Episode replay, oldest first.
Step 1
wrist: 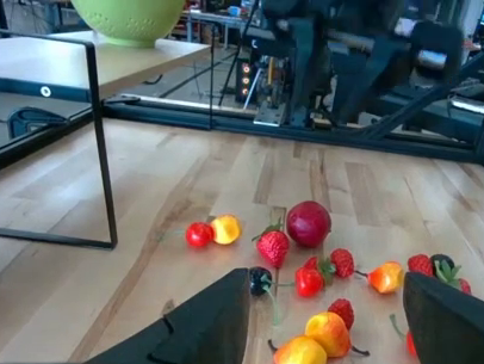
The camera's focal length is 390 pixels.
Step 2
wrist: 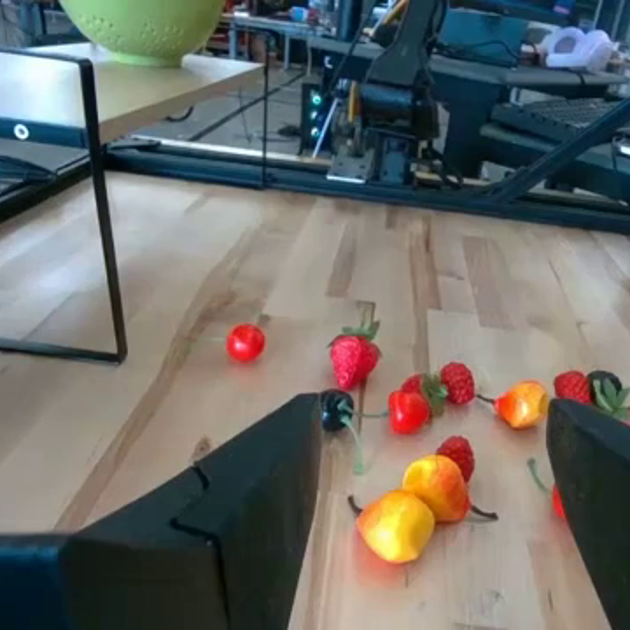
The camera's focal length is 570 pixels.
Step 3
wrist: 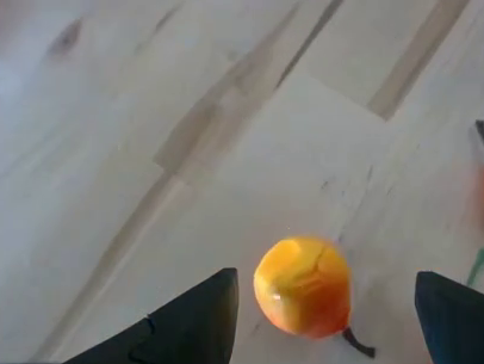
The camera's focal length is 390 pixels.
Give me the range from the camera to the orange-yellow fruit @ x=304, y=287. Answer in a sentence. The photo places the orange-yellow fruit @ x=304, y=287 at a depth of 11.5 cm.
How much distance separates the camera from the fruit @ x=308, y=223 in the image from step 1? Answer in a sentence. The z-distance from the camera to the fruit @ x=308, y=223 in the image from step 1 is 40.1 cm.
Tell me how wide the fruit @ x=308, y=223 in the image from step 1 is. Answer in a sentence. From the image, the width of the fruit @ x=308, y=223 in the image from step 1 is estimated at 4.7 cm.
